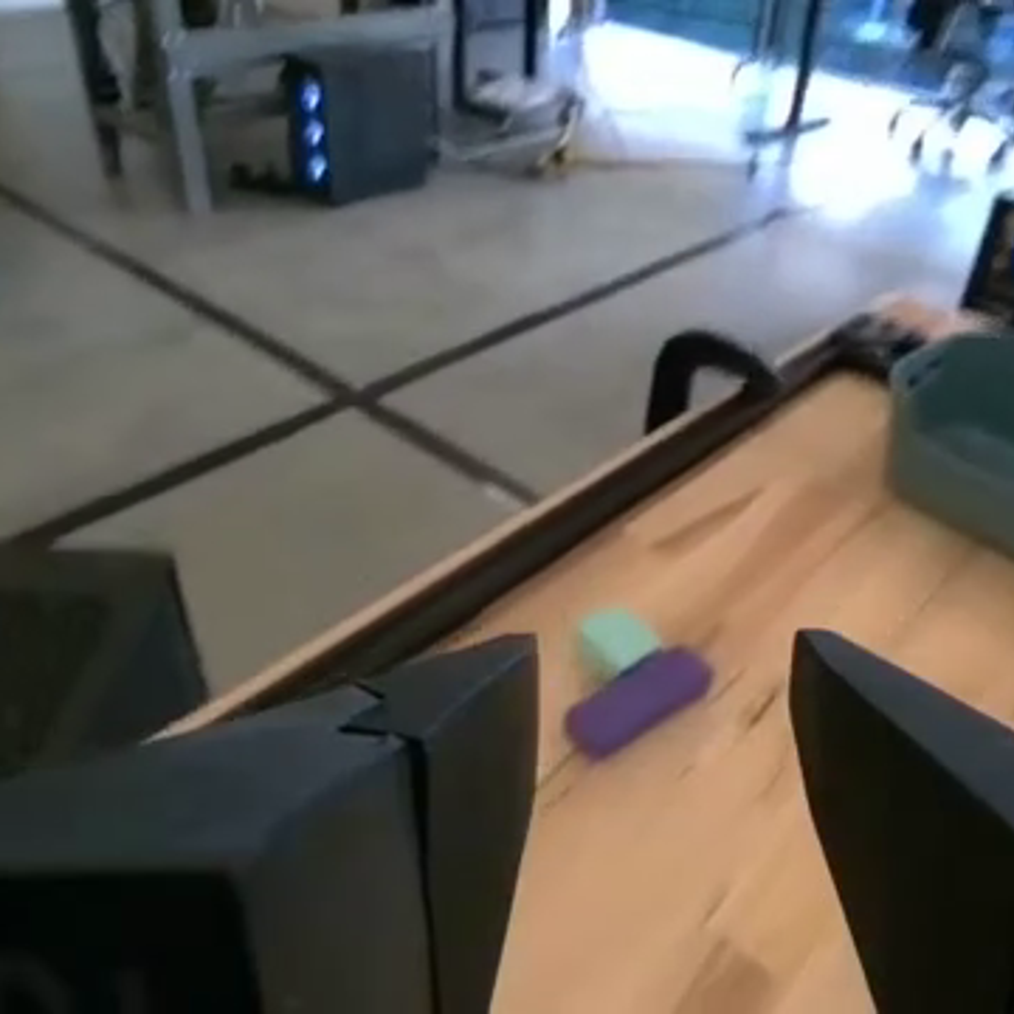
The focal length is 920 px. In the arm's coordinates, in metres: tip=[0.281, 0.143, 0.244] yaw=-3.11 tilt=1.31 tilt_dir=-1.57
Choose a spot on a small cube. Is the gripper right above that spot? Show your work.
Small cube: at (618, 637)
Where the gripper would land: below the picture
Gap right in the picture ≈ 0.029 m
Gap up in the picture ≈ 0.259 m
Picture right, in the arm's axes = (cos(yaw), sin(yaw)) = (cos(-3.11), sin(-3.11)) = (-1.000, -0.032)
Picture up, in the arm's axes = (-sin(yaw), cos(yaw)) = (0.032, -1.000)
Move = gap right * picture right + gap up * picture up = 0.029 * (-1.000, -0.032) + 0.259 * (0.032, -1.000) = (-0.021, -0.260) m
Target = tip + move = (0.281, 0.143) + (-0.021, -0.260) = (0.260, -0.117) m
Distance to move = sqrt((-0.021)^2 + (-0.260)^2) = 0.261 m
Lined up (within 0.02 m)? 0.261 >= 0.02, so no
